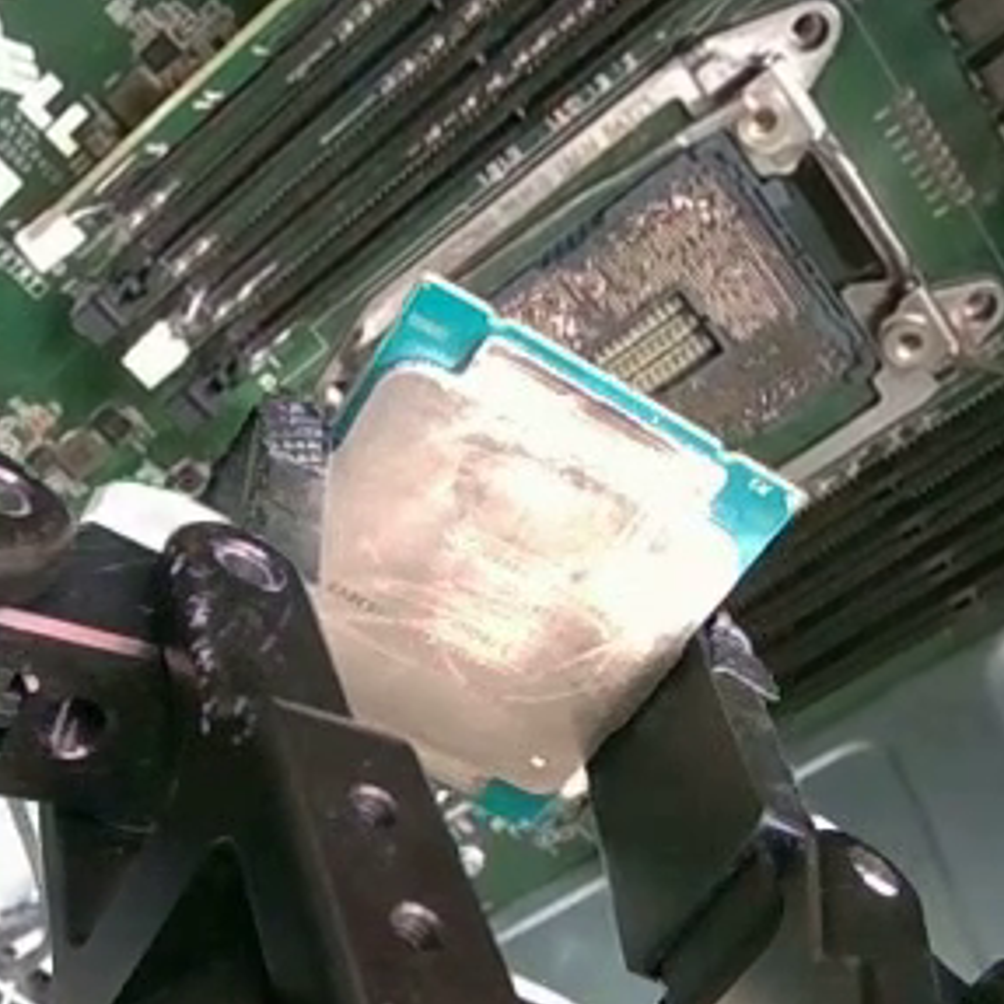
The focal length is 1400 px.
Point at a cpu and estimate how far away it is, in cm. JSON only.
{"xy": [543, 533], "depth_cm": 13.9}
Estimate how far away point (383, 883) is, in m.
0.082
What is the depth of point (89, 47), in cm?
21.2
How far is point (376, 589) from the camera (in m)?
0.140
